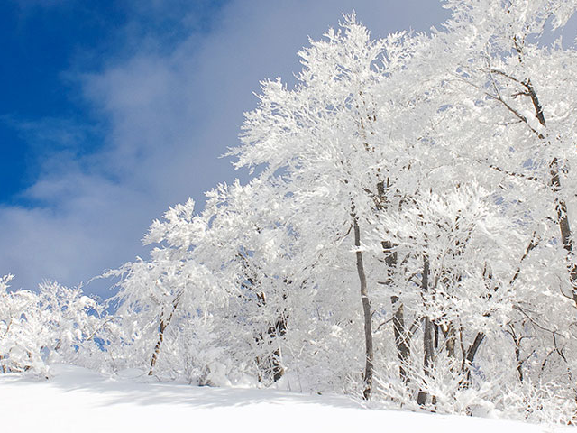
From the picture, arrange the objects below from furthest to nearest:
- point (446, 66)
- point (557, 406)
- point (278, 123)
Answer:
1. point (278, 123)
2. point (446, 66)
3. point (557, 406)

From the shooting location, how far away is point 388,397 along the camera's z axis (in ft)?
30.0

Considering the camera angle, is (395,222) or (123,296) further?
(123,296)

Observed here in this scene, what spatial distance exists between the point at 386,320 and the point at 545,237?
426 centimetres

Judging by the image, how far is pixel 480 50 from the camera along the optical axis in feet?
30.2

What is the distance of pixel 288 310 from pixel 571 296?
9097 mm

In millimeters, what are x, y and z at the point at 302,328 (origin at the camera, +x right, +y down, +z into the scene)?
(505, 3797, 16011)

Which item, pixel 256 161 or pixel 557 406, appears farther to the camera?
pixel 256 161

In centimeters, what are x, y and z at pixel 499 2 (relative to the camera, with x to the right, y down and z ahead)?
(426, -431, 920)

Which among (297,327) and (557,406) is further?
(297,327)

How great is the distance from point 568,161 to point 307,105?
18.9ft

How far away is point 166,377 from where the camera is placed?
358 inches

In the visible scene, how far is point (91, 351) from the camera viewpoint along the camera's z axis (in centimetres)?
2040

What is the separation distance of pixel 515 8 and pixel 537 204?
3.98m

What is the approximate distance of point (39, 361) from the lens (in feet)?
29.0

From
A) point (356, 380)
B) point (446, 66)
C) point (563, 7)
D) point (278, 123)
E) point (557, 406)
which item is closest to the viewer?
point (557, 406)

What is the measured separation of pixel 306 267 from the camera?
479 inches

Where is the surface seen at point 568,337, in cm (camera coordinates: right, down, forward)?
(678, 294, 1095)

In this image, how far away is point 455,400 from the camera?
5.55 m

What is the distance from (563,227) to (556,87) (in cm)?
278

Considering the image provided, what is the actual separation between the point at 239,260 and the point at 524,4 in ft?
39.2

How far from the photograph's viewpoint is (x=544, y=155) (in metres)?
7.84

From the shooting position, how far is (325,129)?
34.8ft
